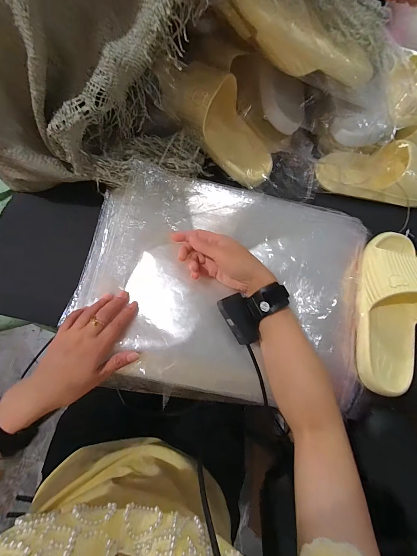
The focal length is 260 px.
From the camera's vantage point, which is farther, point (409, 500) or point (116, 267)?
point (409, 500)

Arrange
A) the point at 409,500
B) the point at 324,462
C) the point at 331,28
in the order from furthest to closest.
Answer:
the point at 409,500 → the point at 331,28 → the point at 324,462

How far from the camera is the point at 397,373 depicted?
0.388 meters

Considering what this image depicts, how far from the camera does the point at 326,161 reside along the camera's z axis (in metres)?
0.466

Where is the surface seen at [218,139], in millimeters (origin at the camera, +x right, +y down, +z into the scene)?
(16, -219, 417)

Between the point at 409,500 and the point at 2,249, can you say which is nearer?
the point at 2,249

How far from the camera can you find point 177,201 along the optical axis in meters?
0.400

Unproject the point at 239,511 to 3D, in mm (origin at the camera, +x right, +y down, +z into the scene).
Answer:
(59, 438, 495)

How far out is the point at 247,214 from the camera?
0.402 m

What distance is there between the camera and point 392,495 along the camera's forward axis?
69.8 cm

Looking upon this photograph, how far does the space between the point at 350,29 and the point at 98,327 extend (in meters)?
0.504

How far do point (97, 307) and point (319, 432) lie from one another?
12.44 inches

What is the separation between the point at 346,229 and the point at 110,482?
1.617 ft

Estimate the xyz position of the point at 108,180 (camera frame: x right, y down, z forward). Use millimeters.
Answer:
(-136, -132, 358)

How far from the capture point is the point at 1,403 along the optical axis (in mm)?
280

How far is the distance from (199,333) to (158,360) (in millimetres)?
65

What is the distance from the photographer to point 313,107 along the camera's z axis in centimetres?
44.1

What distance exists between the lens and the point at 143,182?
1.219ft

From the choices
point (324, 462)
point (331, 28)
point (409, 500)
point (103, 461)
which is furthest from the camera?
point (409, 500)

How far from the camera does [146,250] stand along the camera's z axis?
396mm

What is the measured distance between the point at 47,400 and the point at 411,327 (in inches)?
19.73

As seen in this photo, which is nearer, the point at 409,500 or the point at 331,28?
the point at 331,28

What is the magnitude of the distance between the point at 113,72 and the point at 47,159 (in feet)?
0.494
